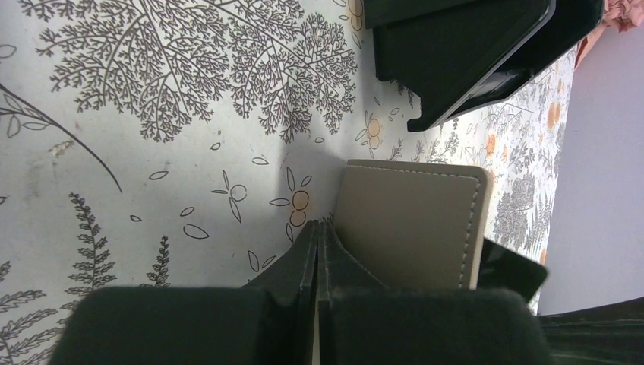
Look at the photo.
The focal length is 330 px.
Q1. Of the spot at pixel (456, 90) and the spot at pixel (140, 38), which has the smaller depth?
A1. The spot at pixel (140, 38)

Q2. please estimate depth for the spot at pixel (181, 40)
[centimetres]
A2. 10.1 centimetres

Q3. Is the spot at pixel (523, 90) more than 47 centimetres from where the picture was taken?
A3. No

Q4. Estimate the true distance between the spot at pixel (621, 87) and the spot at pixel (181, 40). [centimetres]
A4. 69.6 centimetres

Q5. Tell me how much more distant the spot at pixel (569, 80) is than the spot at pixel (437, 138). [centimetres]
A5. 28.8 centimetres

Q6. Looking at this photo, what's the depth of the spot at pixel (621, 87), in centimetres?
A6. 53.2 centimetres

Q7. Find the distance between the spot at pixel (140, 38) and the spot at pixel (437, 138). [centimetres]
A7. 18.8 centimetres

